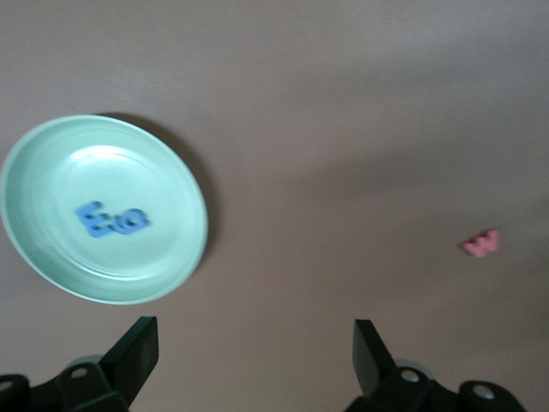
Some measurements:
From where the picture was taken, the spot at pixel 389,136 is about 333 mm away.
The spot at pixel 148,348 and the spot at pixel 111,143 differ in depth, and the closer of them is the spot at pixel 148,348.
From the viewpoint of this photo, the spot at pixel 379,22 is 298 mm away.
The segment joining the spot at pixel 47,391 and the spot at pixel 389,136 has a length of 322 mm.
As far as I can tell, the spot at pixel 271,242 is 368 mm from the camera.
